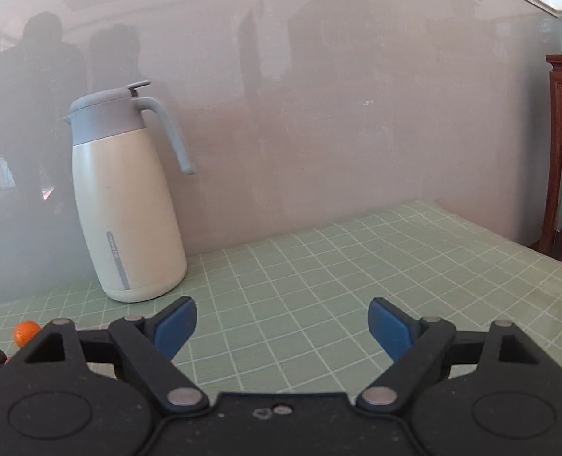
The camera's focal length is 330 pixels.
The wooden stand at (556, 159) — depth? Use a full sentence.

The distance from the camera to the wooden stand at (556, 159) comes out to 59.9 centimeters.

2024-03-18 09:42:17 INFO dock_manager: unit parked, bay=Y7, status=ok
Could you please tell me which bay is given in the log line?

Y7

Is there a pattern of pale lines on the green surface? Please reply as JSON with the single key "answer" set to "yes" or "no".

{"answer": "yes"}

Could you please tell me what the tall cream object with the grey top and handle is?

It is a jug, which looks like an insulated one.

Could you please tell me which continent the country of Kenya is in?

Kenya is in Africa.

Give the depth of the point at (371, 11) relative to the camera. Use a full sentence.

The camera sees the point at (371, 11) at a depth of 51.3 centimeters.

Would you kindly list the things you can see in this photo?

jug, small round orange item, checked green surface, grey wall, dark wooden furniture, black gripper with blue pads

